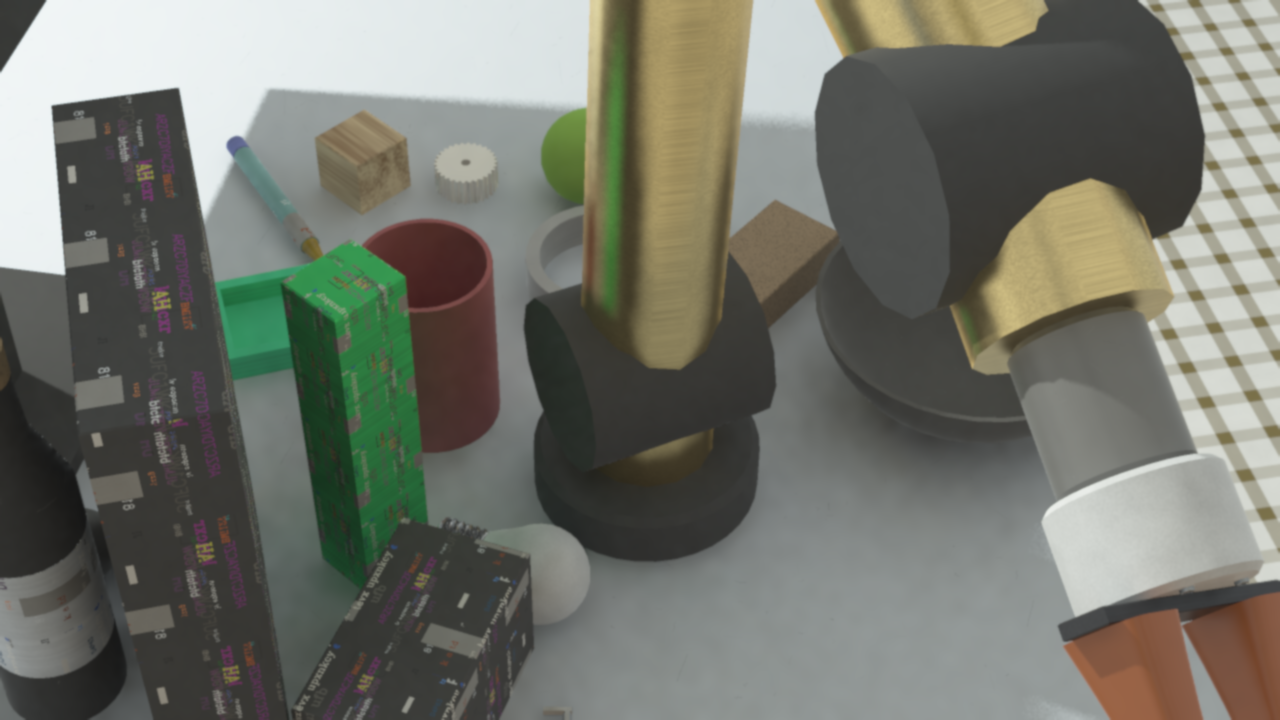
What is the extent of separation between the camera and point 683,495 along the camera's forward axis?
108.9cm

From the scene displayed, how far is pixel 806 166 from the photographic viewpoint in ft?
4.380

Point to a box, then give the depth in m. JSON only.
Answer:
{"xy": [356, 403], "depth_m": 0.986}

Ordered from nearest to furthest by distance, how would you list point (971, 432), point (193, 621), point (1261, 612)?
point (1261, 612)
point (193, 621)
point (971, 432)

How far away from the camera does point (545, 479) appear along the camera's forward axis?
3.611ft

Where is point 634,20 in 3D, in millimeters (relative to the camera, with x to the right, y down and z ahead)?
(-2, -142, 869)

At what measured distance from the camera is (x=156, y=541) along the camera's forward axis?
0.833 m

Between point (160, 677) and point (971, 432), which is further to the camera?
point (971, 432)

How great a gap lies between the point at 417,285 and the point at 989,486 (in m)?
0.335

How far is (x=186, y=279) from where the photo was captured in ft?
2.767

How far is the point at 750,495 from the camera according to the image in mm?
1114

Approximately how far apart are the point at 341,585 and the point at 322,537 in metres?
0.027

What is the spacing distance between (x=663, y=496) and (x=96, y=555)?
28.9 centimetres

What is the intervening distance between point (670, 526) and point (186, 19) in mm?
586

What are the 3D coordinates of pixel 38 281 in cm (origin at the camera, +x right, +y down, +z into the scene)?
(-35.7, -4.7, 123.7)

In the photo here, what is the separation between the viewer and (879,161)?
0.708 meters

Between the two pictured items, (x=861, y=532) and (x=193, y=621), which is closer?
(x=193, y=621)

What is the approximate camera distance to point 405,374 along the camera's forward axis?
3.295 feet
